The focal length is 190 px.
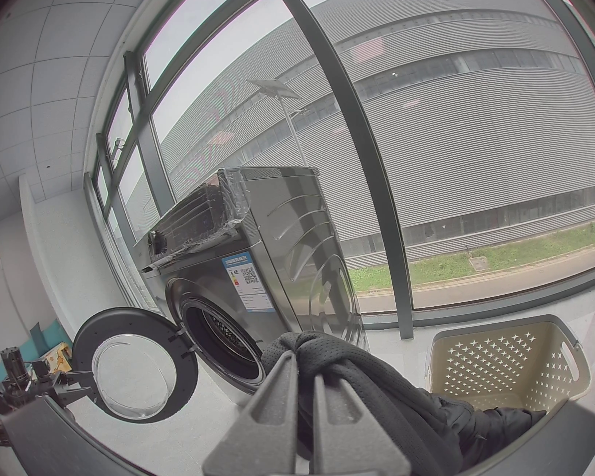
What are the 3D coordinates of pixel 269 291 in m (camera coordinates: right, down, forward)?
(-0.044, 0.084, 0.289)

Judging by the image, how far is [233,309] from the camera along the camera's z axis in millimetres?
346

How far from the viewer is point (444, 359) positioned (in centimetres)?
36.9

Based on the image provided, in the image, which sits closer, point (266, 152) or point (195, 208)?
point (195, 208)

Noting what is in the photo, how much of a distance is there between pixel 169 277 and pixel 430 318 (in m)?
1.052

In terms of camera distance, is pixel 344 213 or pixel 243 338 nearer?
pixel 243 338

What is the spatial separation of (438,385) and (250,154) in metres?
1.274

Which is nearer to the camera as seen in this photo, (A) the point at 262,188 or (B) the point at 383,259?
(A) the point at 262,188

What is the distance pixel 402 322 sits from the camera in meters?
0.733

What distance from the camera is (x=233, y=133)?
977 mm

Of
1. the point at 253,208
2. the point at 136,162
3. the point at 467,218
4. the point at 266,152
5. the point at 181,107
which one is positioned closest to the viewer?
the point at 253,208

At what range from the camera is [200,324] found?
573 mm

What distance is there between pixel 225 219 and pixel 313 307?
0.824 ft

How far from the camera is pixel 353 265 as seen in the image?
2.917 feet

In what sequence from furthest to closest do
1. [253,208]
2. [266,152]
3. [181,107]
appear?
[181,107] > [266,152] > [253,208]

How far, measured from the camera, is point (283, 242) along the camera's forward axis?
345 mm

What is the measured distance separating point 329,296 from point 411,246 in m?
0.522

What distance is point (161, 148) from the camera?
133.3 centimetres

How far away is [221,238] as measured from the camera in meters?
0.284

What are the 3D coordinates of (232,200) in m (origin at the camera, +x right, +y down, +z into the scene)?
(-0.094, -0.054, 0.266)

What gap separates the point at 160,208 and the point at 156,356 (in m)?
1.221

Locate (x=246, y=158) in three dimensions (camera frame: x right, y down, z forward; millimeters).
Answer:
(-277, -436, 987)

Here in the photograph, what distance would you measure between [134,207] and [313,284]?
255.4cm
